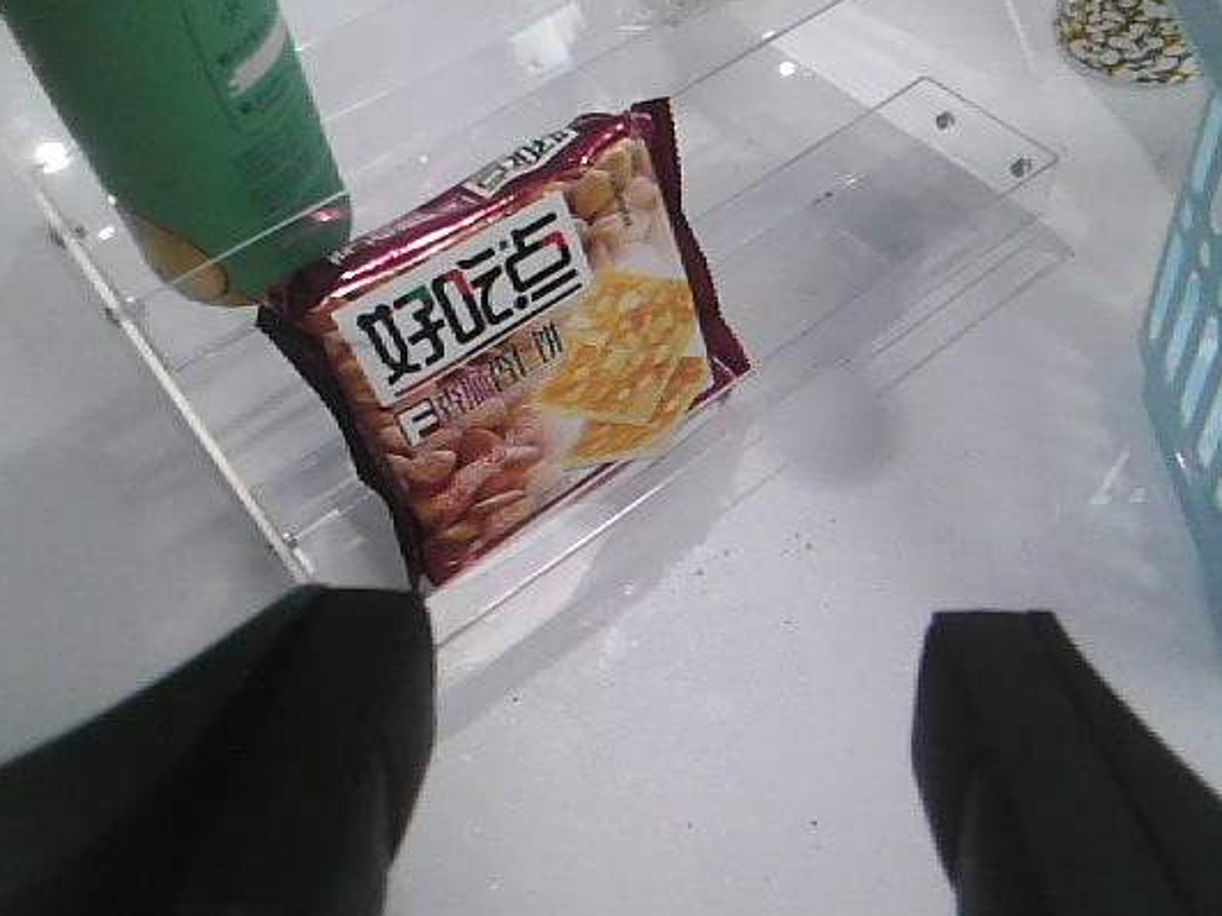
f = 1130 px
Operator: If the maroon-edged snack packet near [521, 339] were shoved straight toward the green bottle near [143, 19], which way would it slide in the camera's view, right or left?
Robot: left
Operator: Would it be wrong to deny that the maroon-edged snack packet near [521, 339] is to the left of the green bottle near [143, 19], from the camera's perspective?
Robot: no
